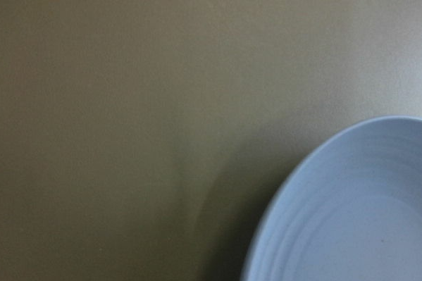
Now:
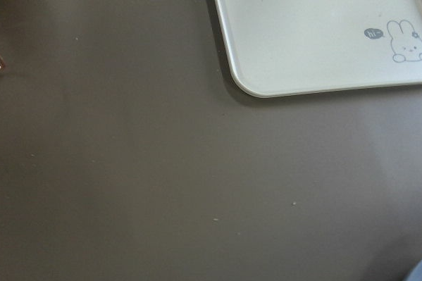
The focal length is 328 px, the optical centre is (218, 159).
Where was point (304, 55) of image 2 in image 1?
out of view
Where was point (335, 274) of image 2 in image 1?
[225, 107]
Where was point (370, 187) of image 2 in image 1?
[326, 13]
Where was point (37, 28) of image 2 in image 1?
out of view
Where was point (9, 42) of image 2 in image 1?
out of view
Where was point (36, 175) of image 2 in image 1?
out of view
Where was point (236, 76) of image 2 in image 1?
out of view
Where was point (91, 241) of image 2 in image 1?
out of view
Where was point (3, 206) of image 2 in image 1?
out of view
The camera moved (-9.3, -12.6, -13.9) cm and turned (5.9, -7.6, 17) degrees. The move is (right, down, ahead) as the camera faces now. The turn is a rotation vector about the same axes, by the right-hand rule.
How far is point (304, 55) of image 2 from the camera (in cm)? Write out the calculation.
Same point in image 1: out of view, so can't triangulate
Estimated depth ≈ 38.7 cm
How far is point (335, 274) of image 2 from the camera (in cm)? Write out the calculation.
Same point in image 1: (225, 107)
Lens distortion: small
With the camera's turn undone = (225, 107) rotated by (-5.9, 7.6, -17) degrees = (257, 134)
Shift in y = 134 − 274 = -140 px
Pixels from centre = 134 − 159 = -25 px
Depth = (focal length × move down − pixels from centre × move ahead) ÷ shift = (328 × (-12.6) − (-25) × (-13.9)) ÷ (-140) = (-4132.8 − 347.5) ÷ (-140) = -4480.3 ÷ (-140) = 32.0 cm
